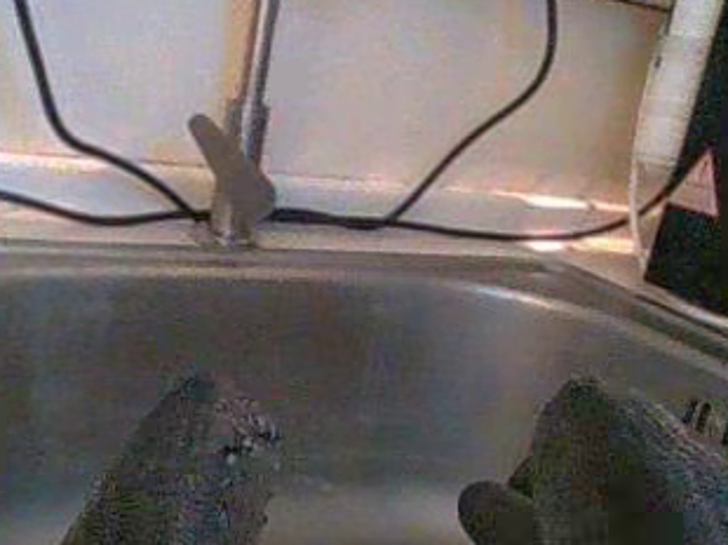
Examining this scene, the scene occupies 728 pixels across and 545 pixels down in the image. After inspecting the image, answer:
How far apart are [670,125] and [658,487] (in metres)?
0.680

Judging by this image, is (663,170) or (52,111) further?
(663,170)

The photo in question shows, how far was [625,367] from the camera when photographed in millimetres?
627

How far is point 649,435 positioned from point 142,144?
0.576 meters

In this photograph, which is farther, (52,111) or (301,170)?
(301,170)

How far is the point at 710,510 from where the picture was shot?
7.3cm

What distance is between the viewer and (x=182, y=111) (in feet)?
2.079

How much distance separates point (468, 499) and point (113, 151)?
17.05 inches

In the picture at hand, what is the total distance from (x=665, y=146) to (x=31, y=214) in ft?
1.485

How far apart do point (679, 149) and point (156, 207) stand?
37.6 cm

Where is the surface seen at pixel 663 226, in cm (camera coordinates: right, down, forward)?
(21.7, -3.1, 70.8)

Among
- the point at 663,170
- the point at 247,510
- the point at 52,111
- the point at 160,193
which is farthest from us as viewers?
the point at 663,170

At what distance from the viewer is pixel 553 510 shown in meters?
0.097

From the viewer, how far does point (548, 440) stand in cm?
10.3

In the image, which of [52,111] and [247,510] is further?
[52,111]

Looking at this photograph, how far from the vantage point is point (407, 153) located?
74.2 centimetres

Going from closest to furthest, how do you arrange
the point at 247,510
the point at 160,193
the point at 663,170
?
the point at 247,510 < the point at 160,193 < the point at 663,170

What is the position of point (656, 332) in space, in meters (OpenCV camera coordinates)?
(0.191, 0.041, 0.630)

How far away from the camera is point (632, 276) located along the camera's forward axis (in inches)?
29.21

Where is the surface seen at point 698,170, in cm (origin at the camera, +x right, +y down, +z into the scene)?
(23.4, -7.0, 68.6)

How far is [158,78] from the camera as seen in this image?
61.6 centimetres

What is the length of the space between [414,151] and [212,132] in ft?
0.763

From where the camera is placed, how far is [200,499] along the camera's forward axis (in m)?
0.075
